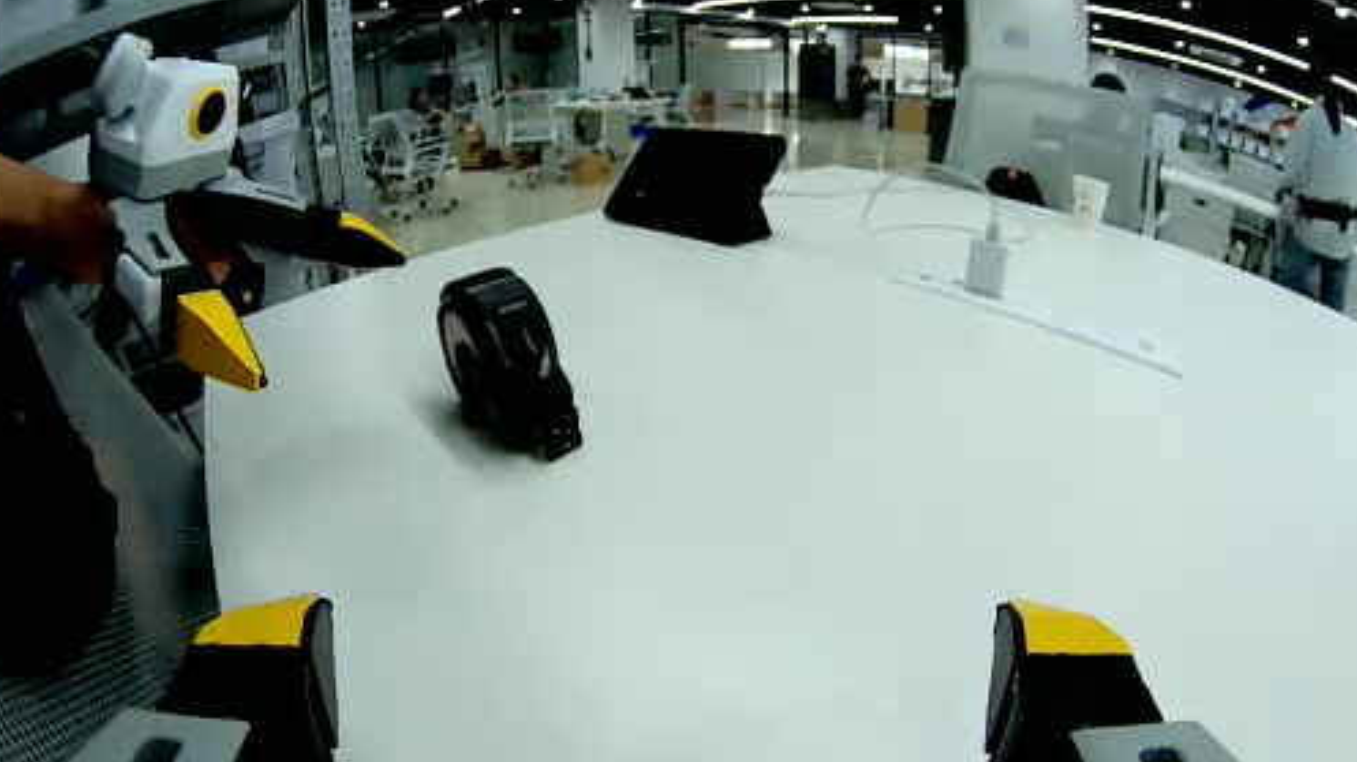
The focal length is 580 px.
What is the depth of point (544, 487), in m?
0.273
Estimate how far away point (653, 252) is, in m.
0.613
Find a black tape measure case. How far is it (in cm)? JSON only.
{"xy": [498, 337], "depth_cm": 28.4}
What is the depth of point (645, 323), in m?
0.447
